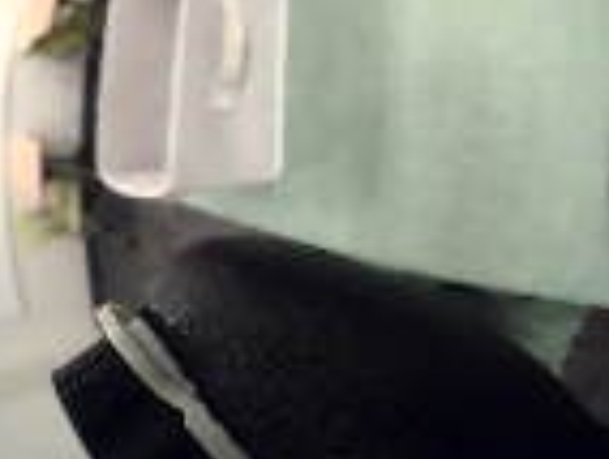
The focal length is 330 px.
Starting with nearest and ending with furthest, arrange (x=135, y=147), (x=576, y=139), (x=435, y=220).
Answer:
1. (x=576, y=139)
2. (x=435, y=220)
3. (x=135, y=147)

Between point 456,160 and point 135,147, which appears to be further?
point 135,147

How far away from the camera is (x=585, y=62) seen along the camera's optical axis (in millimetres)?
212

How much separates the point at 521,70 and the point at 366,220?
0.220 metres

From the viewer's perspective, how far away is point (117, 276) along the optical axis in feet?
8.302

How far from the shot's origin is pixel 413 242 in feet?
1.145

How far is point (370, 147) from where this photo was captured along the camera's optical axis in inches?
13.86

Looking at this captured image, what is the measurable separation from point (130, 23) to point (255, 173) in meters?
0.319

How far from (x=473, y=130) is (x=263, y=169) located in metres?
0.236

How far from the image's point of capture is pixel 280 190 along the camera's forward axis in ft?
1.432

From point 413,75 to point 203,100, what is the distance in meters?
0.218

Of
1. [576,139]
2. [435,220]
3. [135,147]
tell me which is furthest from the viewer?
[135,147]

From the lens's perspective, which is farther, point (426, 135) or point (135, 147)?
point (135, 147)

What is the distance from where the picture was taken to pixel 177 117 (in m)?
0.288

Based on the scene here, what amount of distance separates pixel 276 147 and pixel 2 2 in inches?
124.86

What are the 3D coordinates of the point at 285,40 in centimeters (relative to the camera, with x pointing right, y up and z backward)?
(-2.3, 24.1, -38.0)

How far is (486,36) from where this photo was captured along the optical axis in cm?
25.3

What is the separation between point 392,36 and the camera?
1.002ft

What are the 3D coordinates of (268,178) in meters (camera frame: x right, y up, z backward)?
(-0.044, 0.061, -0.403)

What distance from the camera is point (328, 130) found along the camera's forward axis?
0.377m

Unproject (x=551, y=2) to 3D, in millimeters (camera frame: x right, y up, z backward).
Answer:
(233, 181, -210)

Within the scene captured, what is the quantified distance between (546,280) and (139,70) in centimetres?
58.3

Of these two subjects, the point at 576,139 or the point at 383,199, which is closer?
the point at 576,139
